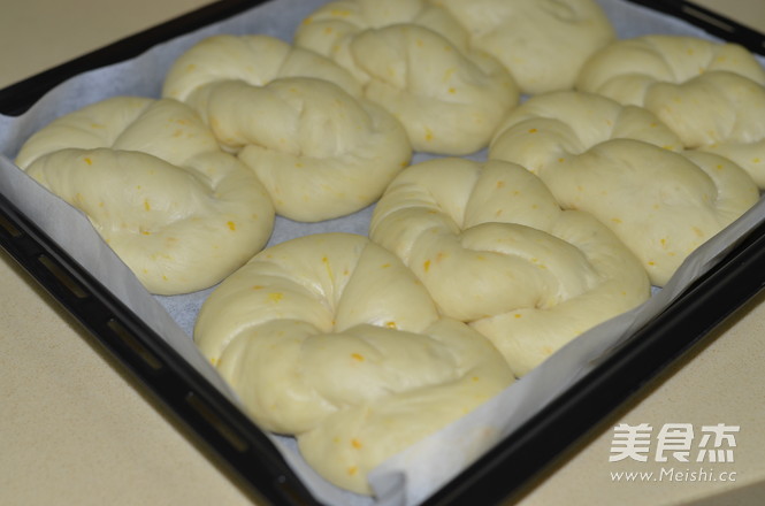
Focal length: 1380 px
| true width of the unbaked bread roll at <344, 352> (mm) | 110 |
